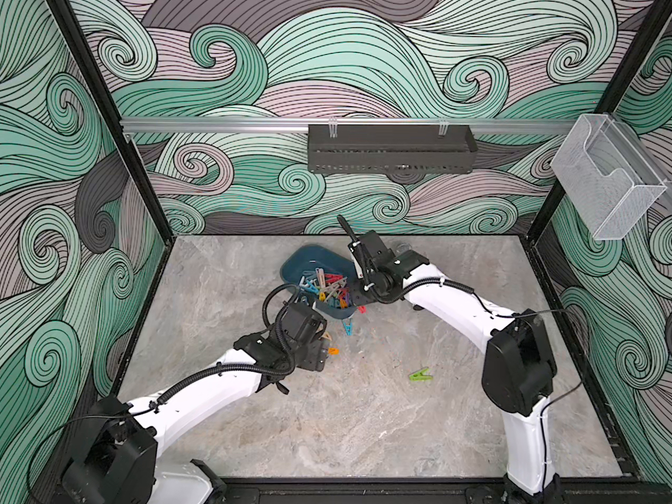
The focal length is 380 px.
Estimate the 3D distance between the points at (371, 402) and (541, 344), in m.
0.46
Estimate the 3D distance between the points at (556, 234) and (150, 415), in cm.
116.7
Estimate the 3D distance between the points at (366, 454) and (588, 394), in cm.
54.7
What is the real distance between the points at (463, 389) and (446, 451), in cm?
14.9
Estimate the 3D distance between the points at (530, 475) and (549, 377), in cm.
18.0
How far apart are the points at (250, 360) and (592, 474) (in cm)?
74.7
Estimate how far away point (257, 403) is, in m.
0.89
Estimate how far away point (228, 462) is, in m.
0.81
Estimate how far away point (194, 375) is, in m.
0.50
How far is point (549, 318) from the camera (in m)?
1.04
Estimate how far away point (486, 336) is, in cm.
53.5
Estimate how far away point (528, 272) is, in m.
1.14
